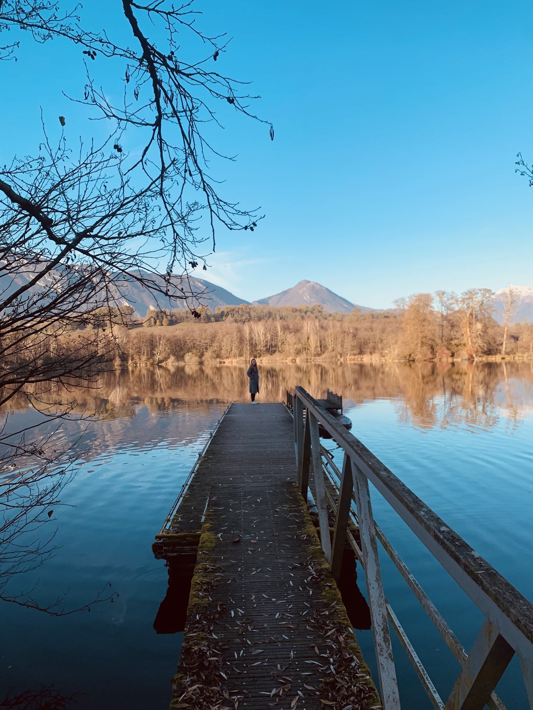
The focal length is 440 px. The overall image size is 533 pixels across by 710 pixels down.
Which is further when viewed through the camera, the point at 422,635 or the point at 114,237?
the point at 422,635

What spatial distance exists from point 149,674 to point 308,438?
321 cm

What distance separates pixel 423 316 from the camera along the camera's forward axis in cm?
5900

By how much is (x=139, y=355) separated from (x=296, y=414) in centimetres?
5959

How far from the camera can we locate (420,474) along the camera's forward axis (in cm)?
1177

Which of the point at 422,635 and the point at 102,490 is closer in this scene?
the point at 422,635

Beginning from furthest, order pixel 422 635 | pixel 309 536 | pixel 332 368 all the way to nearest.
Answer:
pixel 332 368 > pixel 422 635 > pixel 309 536

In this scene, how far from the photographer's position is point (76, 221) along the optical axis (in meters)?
2.85

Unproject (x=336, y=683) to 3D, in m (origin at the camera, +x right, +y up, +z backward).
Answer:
(0.43, -2.03, -2.75)

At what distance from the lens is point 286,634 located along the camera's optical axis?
10.6 feet

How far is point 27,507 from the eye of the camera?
3.89 m

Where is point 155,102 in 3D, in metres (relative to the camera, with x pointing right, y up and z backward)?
(-0.70, 1.58, -2.77)

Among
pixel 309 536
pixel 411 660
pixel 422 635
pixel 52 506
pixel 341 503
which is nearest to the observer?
pixel 411 660

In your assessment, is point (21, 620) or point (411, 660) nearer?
point (411, 660)

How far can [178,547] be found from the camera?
615cm

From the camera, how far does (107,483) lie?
38.0 feet

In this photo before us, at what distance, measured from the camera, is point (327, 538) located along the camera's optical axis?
175 inches

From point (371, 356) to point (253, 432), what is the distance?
59.6 m

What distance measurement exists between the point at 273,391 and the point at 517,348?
152 ft

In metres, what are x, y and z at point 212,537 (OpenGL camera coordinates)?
(-0.58, -1.98, -4.80)

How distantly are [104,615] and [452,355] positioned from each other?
62.3m

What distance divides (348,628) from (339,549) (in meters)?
0.66

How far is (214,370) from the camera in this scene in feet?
200
